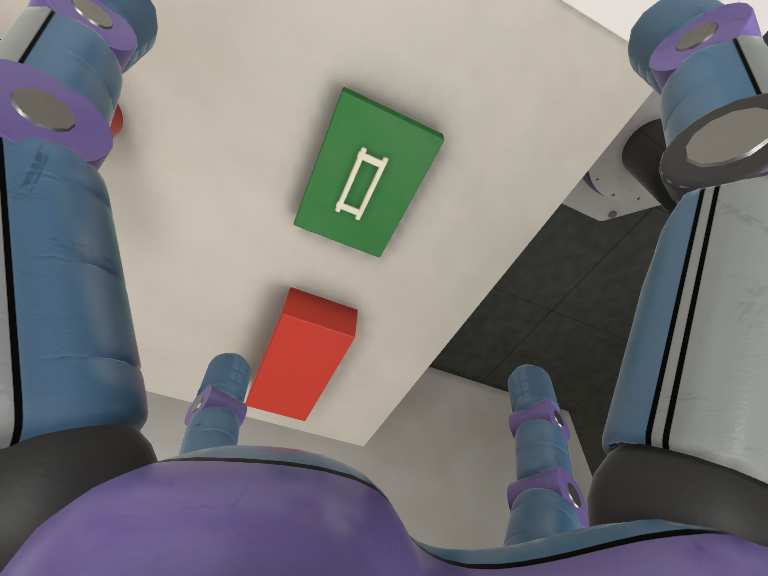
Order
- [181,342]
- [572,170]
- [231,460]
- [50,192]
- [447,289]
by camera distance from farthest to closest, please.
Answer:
[181,342] > [447,289] > [572,170] > [50,192] > [231,460]

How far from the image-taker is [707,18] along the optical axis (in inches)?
3.79

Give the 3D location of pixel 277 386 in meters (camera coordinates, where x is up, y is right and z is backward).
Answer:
(-0.147, -0.159, -0.626)

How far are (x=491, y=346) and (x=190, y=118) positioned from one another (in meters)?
1.540

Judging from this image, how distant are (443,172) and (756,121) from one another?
40.7 cm

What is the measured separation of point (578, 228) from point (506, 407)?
88.3cm

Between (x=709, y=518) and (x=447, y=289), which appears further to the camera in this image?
(x=447, y=289)

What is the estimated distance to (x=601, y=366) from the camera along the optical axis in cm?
182.8

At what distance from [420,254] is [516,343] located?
1342 millimetres

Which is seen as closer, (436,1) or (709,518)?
(709,518)

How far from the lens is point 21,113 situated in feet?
0.219

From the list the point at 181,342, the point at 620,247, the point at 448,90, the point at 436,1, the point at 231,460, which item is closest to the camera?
the point at 231,460

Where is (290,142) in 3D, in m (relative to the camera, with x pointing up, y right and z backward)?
(0.155, -0.099, -0.446)

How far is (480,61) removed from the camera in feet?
1.288

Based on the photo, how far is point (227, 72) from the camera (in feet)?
1.323

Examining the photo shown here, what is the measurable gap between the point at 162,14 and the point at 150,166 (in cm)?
15.6

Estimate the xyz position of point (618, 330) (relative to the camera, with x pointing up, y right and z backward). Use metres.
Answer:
(-0.171, 0.943, -1.686)

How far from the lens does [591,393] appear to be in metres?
1.951

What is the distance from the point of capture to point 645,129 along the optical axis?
1.022 metres

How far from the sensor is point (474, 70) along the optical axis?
39.8 cm

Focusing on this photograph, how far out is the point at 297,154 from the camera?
454 millimetres

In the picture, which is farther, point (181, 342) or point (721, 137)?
point (181, 342)

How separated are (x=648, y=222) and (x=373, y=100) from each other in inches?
50.92
